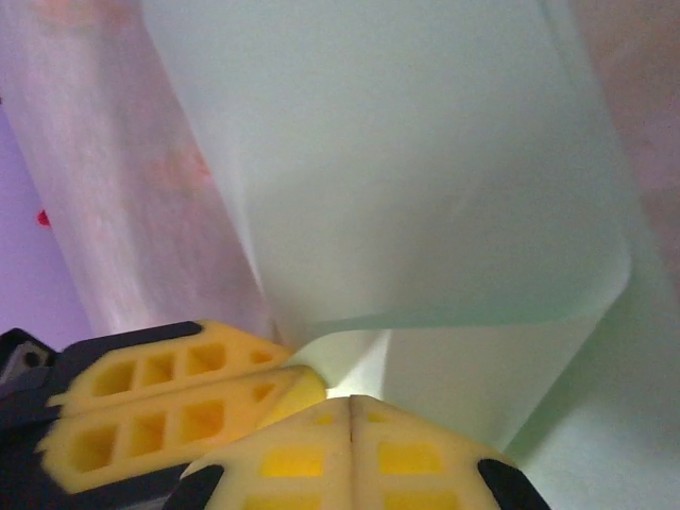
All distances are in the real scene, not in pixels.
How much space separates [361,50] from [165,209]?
0.423 ft

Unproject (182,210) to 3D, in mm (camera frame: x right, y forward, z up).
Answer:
(-62, 158, 17)

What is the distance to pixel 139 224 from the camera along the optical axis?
0.21 m

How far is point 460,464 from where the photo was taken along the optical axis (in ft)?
0.20

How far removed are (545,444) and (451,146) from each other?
2.04 inches

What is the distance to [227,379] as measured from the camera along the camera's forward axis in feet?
0.34

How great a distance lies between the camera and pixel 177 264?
0.597ft

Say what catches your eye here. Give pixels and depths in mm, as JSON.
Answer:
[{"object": "sheet", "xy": [425, 170], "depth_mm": 69}]

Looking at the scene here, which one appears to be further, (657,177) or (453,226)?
(453,226)

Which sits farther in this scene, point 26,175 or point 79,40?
point 26,175

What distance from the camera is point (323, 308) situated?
0.348 ft

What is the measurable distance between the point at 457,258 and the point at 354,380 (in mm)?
48

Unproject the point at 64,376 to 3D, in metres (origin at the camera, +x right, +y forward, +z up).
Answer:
(-0.074, 0.109, -0.032)

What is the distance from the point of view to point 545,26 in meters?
0.05

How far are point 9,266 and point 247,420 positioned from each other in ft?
2.05

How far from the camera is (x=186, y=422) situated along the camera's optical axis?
9.6 centimetres

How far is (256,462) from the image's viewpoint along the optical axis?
6.6 centimetres

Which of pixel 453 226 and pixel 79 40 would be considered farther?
pixel 79 40
